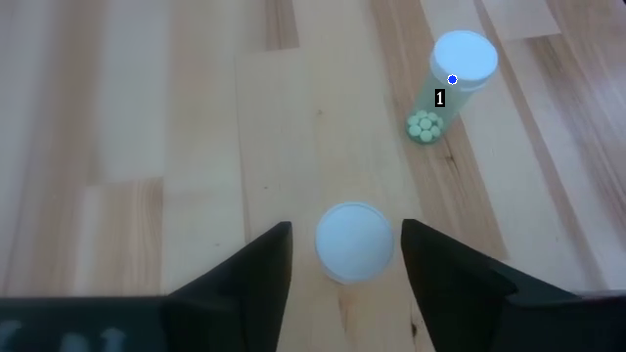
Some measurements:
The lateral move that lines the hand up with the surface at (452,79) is 1.8 inches right.
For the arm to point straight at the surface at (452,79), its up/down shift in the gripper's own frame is 2.0 inches up.
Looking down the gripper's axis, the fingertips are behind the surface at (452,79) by 1.6 inches.
